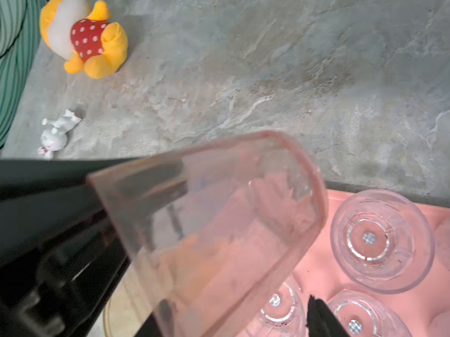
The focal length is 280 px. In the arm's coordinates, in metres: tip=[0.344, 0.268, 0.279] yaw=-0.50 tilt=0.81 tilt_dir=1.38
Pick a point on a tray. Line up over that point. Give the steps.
Tray: at (442, 292)
Spot straight below the gripper: (300, 264)
Error right in the picture ≈ 0.147 m
Error up in the picture ≈ -0.026 m
Picture right, in the arm's axes = (cos(yaw), sin(yaw)) = (cos(-0.50), sin(-0.50)) = (0.878, -0.479)
Picture up, in the arm's axes = (-sin(yaw), cos(yaw)) = (0.479, 0.878)
Move = error right · picture right + error up · picture up = 0.147 · (0.878, -0.479) + (-0.026) · (0.479, 0.878) = (0.117, -0.093) m
Target = tip + move = (0.344, 0.268) + (0.117, -0.093) = (0.461, 0.175) m
Length of the move = √(0.117² + (-0.093)²) = 0.149 m
Lined up before the move (within 0.02 m)? 0.149 ≥ 0.02, so no
